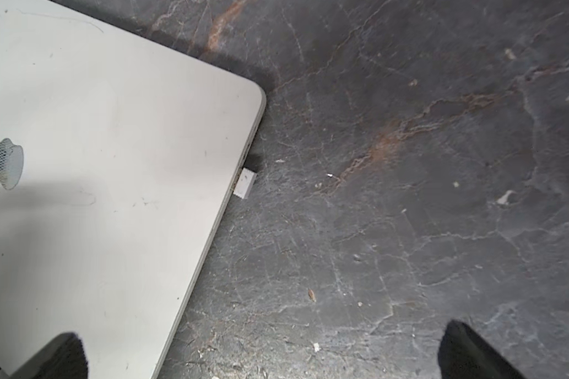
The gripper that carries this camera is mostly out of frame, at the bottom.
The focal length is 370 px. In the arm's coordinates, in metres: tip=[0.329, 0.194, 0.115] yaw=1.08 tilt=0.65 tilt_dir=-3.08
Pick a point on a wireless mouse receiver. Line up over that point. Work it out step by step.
Wireless mouse receiver: pixel (245, 181)
Where the gripper would land: (331, 273)
Gap right in the image ≈ -0.047 m
Gap up in the image ≈ 0.044 m
Image right, in the arm's axes = (cos(yaw), sin(yaw)) = (cos(1.08), sin(1.08)) = (0.471, 0.882)
Image up, in the arm's axes = (-sin(yaw), cos(yaw)) = (-0.882, 0.471)
Move = gap right * image right + gap up * image up = -0.047 * (0.471, 0.882) + 0.044 * (-0.882, 0.471) = (-0.061, -0.021) m
New position = tip + move = (0.329, 0.194) + (-0.061, -0.021) = (0.268, 0.173) m
Distance to move = sqrt((-0.061)^2 + (-0.021)^2) = 0.065 m
Already lined up (within 0.02 m)? 0.065 >= 0.02, so no
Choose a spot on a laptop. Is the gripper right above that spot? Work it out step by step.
Laptop: pixel (79, 106)
Where the gripper would land: (331, 273)
Gap right in the image ≈ -0.167 m
Gap up in the image ≈ 0.090 m
Image right, in the arm's axes = (cos(yaw), sin(yaw)) = (cos(1.08), sin(1.08)) = (0.471, 0.882)
Image up, in the arm's axes = (-sin(yaw), cos(yaw)) = (-0.882, 0.471)
Move = gap right * image right + gap up * image up = -0.167 * (0.471, 0.882) + 0.090 * (-0.882, 0.471) = (-0.158, -0.105) m
New position = tip + move = (0.329, 0.194) + (-0.158, -0.105) = (0.171, 0.089) m
Distance to move = sqrt((-0.158)^2 + (-0.105)^2) = 0.190 m
Lined up (within 0.02 m)? 0.190 >= 0.02, so no
